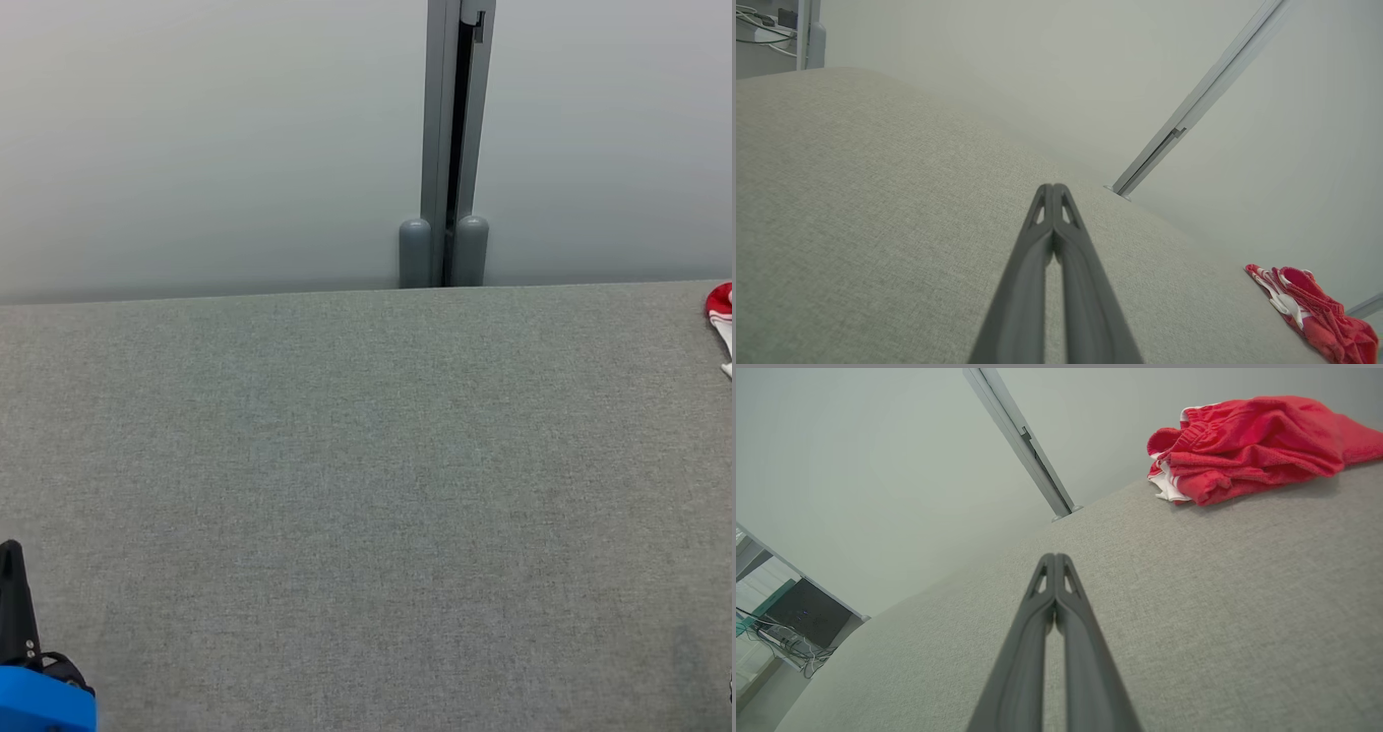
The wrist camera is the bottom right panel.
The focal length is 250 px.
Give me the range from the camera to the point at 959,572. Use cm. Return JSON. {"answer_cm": 50.7}
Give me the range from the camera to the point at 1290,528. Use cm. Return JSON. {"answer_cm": 19.8}
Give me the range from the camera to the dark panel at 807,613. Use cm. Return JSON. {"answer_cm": 155.2}
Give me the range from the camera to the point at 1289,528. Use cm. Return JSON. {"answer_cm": 19.8}
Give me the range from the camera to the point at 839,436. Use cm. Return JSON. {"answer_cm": 63.9}
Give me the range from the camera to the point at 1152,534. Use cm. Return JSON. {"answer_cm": 27.6}
